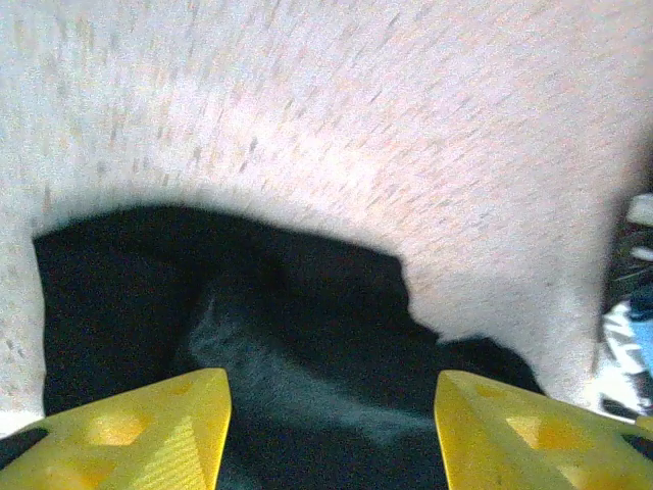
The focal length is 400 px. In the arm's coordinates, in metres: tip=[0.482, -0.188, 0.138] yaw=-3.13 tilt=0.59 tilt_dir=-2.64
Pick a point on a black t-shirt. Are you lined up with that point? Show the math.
Black t-shirt: at (255, 296)
Spot straight below the gripper: (218, 278)
Offset right in the image ~ 0.014 m
Offset up in the image ~ -0.008 m
Image right, in the arm's axes = (cos(yaw), sin(yaw)) = (cos(-3.13), sin(-3.13)) = (-1.000, -0.012)
Image up, in the arm's axes = (-sin(yaw), cos(yaw)) = (0.012, -1.000)
Move = offset right * image right + offset up * image up = 0.014 * (-1.000, -0.012) + (-0.008) * (0.012, -1.000) = (-0.014, 0.008) m
New position = tip + move = (0.482, -0.188) + (-0.014, 0.008) = (0.468, -0.180) m
Length of the move = sqrt((-0.014)**2 + 0.008**2) = 0.016 m
Lined up (within 0.02 m)? 0.016 < 0.02, so yes
